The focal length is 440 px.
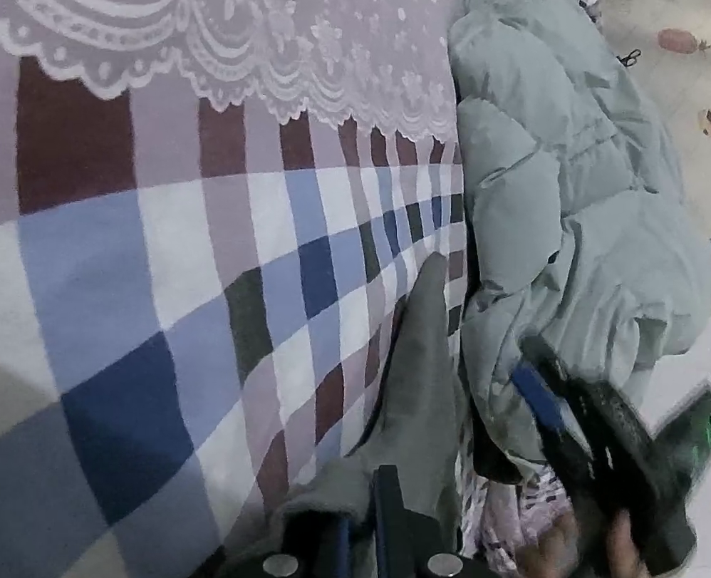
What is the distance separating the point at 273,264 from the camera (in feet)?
0.404

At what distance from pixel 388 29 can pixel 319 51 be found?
97 millimetres

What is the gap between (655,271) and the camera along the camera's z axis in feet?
1.242

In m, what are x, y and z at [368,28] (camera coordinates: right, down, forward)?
(0.007, -0.137, 0.200)

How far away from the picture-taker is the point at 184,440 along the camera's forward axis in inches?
2.94

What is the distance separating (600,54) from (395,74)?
0.429 metres

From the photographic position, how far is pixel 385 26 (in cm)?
21.9

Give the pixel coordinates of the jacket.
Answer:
(566, 179)

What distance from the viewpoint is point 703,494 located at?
3.394 ft

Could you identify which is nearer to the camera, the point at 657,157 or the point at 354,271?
the point at 354,271

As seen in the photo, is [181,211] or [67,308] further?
[181,211]

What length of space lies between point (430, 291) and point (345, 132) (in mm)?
130

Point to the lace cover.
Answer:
(195, 1)

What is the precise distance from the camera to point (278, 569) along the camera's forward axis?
67 millimetres

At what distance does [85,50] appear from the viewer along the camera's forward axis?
0.049 m

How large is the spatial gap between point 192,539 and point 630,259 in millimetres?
450

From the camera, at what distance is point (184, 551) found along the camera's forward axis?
7.0cm

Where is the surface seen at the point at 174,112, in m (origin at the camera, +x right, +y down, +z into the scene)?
(-0.034, -0.036, 0.076)

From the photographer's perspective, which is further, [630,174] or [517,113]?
[630,174]
